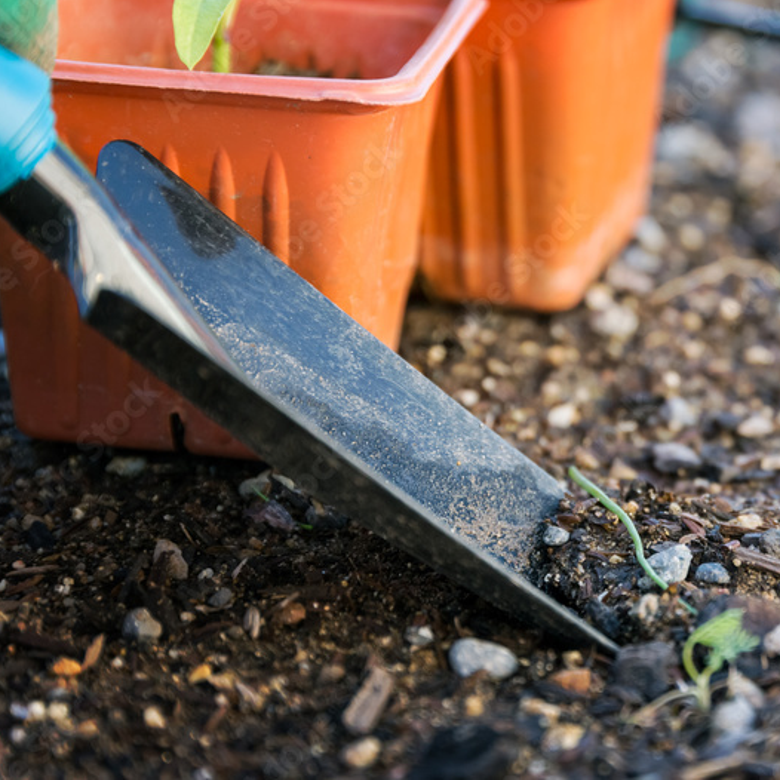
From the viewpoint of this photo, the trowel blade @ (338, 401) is 331 mm away.
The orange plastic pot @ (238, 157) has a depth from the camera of 326 mm.
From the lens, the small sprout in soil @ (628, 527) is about 333 mm away.
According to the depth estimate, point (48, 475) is 350 mm from the camera.
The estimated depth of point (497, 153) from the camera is 387 mm.
